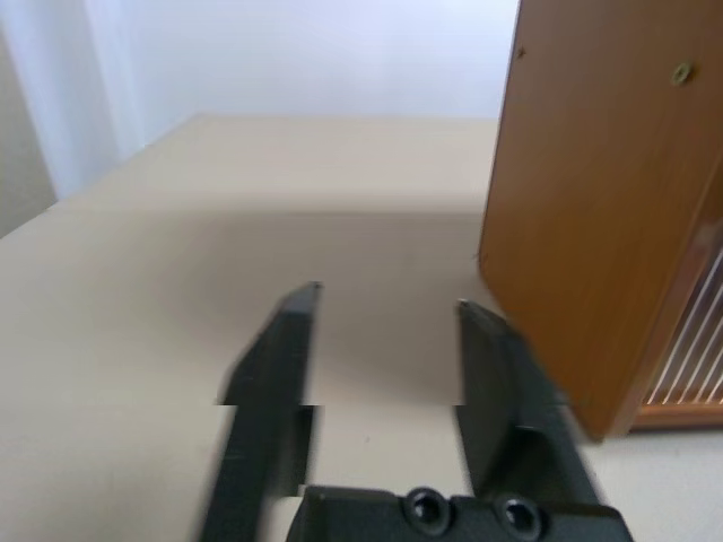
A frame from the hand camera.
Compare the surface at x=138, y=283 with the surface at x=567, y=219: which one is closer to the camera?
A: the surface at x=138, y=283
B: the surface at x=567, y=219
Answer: B
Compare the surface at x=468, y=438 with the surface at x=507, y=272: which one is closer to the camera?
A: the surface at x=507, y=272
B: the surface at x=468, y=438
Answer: B
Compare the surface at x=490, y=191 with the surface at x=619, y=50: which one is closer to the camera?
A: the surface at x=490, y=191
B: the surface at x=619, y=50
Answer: B
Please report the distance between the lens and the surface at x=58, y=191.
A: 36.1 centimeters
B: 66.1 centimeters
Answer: B
